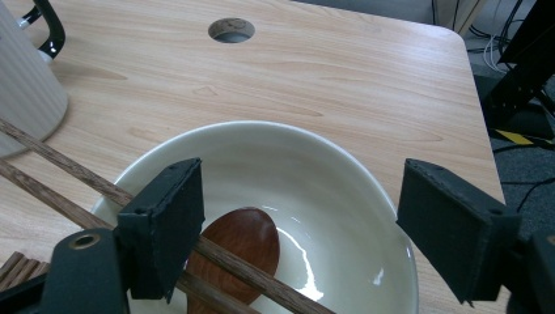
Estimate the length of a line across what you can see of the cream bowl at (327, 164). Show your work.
True size ≈ 10.9 cm
Opposite edges: (178, 136), (415, 275)
Size in pixels = √((415 - 178)² + (275 - 136)²) = 275 px
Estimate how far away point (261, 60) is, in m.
0.274
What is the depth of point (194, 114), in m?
0.230
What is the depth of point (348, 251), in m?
0.137
